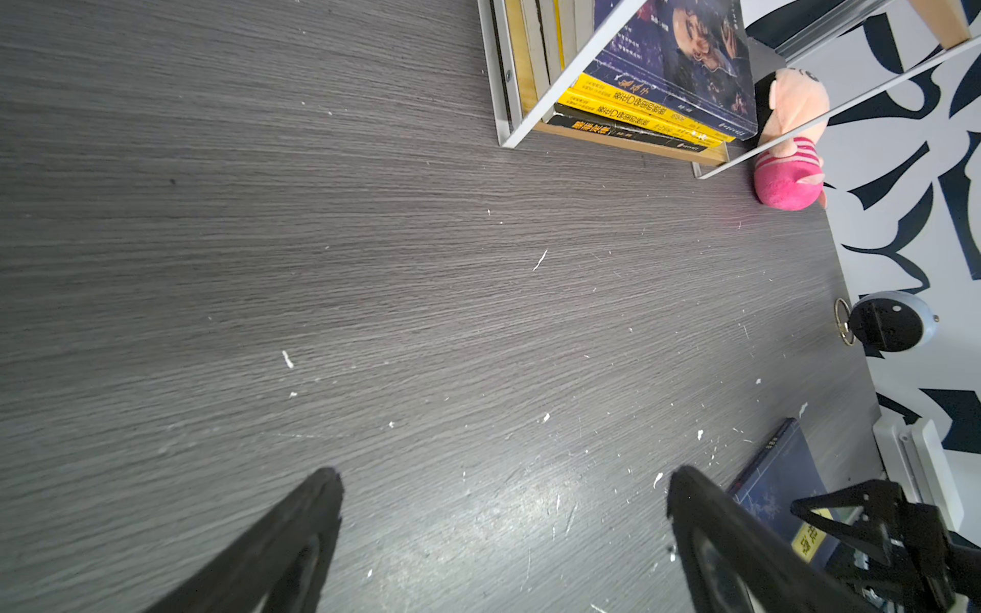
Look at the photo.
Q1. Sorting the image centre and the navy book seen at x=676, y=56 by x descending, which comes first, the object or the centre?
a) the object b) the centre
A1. a

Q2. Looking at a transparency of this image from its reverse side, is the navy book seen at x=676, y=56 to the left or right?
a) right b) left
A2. b

